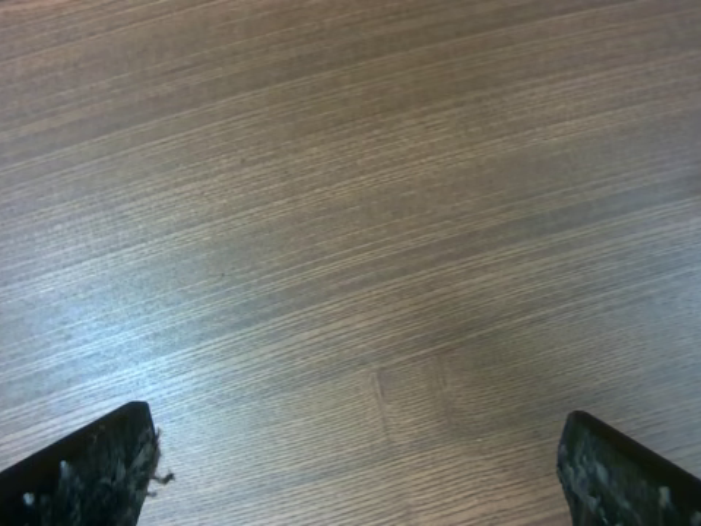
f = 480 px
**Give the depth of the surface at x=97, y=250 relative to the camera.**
282 millimeters.

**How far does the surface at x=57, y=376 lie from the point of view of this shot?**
272 millimeters.

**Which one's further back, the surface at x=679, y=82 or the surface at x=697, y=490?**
The surface at x=679, y=82.

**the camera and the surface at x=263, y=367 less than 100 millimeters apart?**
No.

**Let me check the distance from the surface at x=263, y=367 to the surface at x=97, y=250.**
121 millimeters.

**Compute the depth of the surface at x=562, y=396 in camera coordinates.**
267 millimeters.

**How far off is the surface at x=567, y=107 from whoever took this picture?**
291 millimeters.

